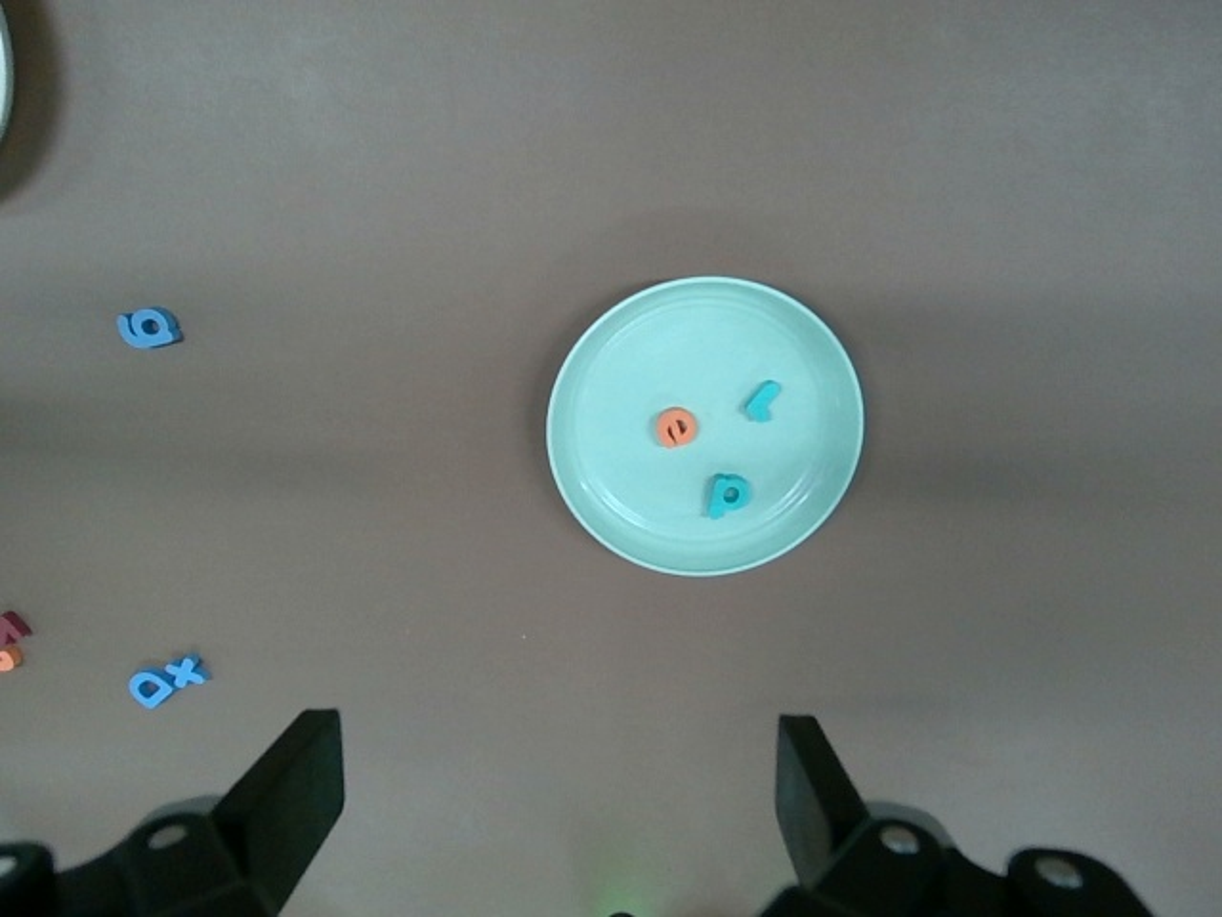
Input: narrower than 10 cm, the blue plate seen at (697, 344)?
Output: nope
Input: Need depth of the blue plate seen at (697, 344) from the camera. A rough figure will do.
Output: I'd estimate 47 cm.
